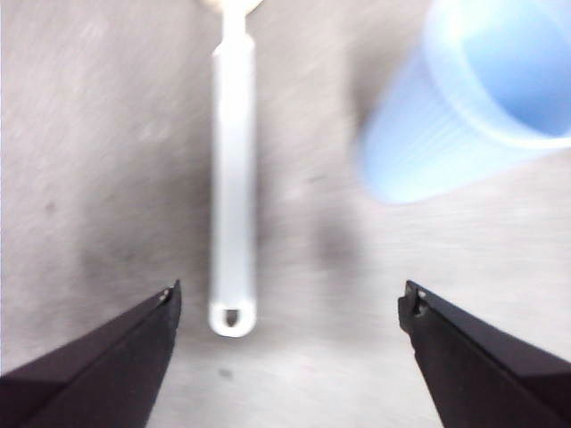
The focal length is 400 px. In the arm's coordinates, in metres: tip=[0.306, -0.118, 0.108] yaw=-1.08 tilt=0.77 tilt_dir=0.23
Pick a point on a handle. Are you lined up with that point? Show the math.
Handle: pixel (232, 178)
Where the gripper would land if lowered straight down: (250, 338)
Offset right in the picture ~ -0.015 m
Offset up in the picture ~ 0.086 m
Picture right, in the arm's axes = (cos(yaw), sin(yaw)) = (cos(-1.08), sin(-1.08)) = (0.471, -0.882)
Picture up, in the arm's axes = (-sin(yaw), cos(yaw)) = (0.882, 0.471)
Move = offset right * picture right + offset up * picture up = -0.015 * (0.471, -0.882) + 0.086 * (0.882, 0.471) = (0.069, 0.054) m
New position = tip + move = (0.306, -0.118) + (0.069, 0.054) = (0.375, -0.064) m
Length of the move = sqrt(0.069**2 + 0.054**2) = 0.088 m
Lined up (within 0.02 m)? 0.088 >= 0.02, so no
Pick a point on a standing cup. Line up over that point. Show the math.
Standing cup: pixel (465, 107)
Where the gripper would land if lowered straight down: (250, 338)
Offset right in the picture ~ 0.064 m
Offset up in the picture ~ 0.077 m
Picture right, in the arm's axes = (cos(yaw), sin(yaw)) = (cos(-1.08), sin(-1.08)) = (0.471, -0.882)
Picture up, in the arm's axes = (-sin(yaw), cos(yaw)) = (0.882, 0.471)
Move = offset right * picture right + offset up * picture up = 0.064 * (0.471, -0.882) + 0.077 * (0.882, 0.471) = (0.098, -0.020) m
New position = tip + move = (0.306, -0.118) + (0.098, -0.020) = (0.404, -0.138) m
Length of the move = sqrt(0.098**2 + (-0.020)**2) = 0.100 m
Lined up before moving (within 0.02 m)? 0.100 >= 0.02, so no
